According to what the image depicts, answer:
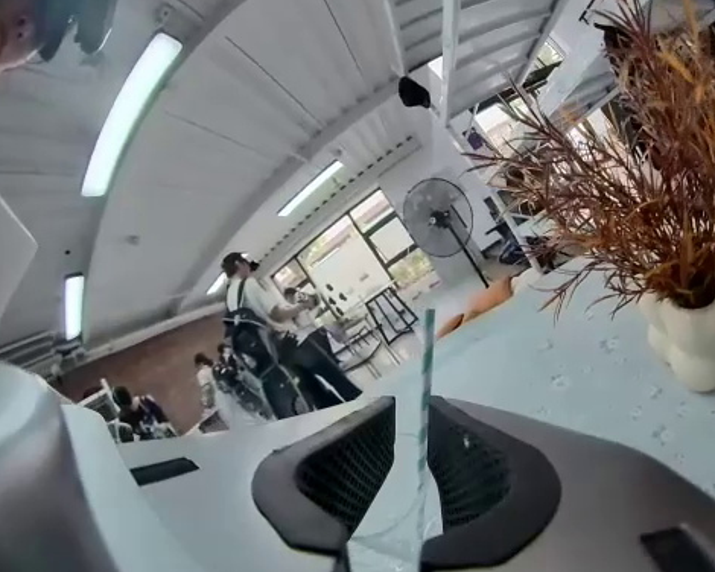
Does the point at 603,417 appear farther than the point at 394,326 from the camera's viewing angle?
No

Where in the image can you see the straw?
(428,349)

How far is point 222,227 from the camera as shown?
3.42m

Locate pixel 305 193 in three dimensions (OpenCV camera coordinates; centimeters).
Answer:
(-79.4, -132.9, 327.8)

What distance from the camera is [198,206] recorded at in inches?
105.79

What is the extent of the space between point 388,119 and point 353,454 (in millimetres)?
4177

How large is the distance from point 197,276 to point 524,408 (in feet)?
15.62

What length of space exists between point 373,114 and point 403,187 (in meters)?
1.69

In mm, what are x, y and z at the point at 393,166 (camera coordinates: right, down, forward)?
(654, -2437, 4341)

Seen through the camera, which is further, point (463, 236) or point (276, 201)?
point (276, 201)

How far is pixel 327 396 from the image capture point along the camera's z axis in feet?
5.18

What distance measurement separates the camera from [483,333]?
0.41 meters

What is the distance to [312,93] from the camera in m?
2.08

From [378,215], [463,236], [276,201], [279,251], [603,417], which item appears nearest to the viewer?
[603,417]

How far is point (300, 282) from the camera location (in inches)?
201.35

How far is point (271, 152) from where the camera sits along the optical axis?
2.64m

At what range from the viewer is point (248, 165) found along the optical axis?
260.7 cm

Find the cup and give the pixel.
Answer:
(382, 546)

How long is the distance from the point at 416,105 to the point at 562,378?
1551 mm
